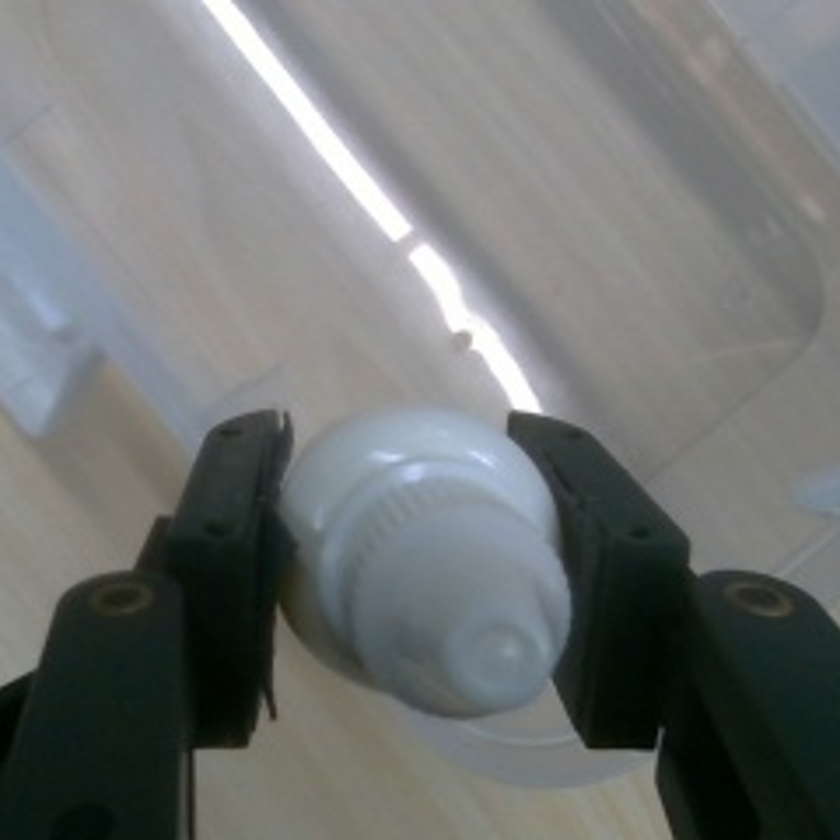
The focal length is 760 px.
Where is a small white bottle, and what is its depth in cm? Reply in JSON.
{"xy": [421, 547], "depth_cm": 7.3}
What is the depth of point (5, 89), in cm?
24.1
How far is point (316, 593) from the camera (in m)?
0.082
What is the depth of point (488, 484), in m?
0.083
